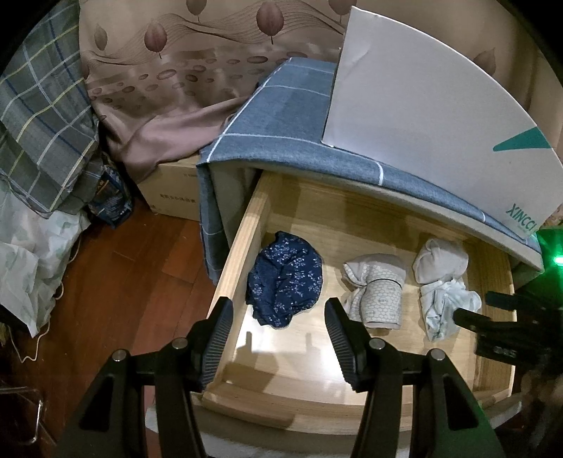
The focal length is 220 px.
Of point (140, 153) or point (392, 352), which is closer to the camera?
point (392, 352)

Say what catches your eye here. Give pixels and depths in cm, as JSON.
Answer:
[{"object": "wooden drawer", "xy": [243, 233], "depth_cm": 19.2}]

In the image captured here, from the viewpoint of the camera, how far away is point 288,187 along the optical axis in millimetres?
314

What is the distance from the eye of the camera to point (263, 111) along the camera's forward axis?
181 mm

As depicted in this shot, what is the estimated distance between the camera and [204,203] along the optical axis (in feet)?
0.650

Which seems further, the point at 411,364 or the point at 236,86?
the point at 236,86

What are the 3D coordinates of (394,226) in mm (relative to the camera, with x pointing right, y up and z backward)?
(178, 25, -296)

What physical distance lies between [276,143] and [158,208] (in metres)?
0.616

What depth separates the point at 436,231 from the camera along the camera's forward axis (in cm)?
29.5

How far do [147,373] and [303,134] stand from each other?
18.4 centimetres

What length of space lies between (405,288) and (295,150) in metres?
0.230

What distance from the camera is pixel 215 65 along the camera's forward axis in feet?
1.145

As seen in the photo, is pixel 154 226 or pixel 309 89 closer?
pixel 309 89

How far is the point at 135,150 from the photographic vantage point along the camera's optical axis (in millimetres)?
447

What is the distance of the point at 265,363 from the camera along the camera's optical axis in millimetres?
203

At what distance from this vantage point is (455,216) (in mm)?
140

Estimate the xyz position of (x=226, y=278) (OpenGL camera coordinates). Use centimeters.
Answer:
(-4.2, -2.9, -16.9)

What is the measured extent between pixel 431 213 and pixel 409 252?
0.502 ft
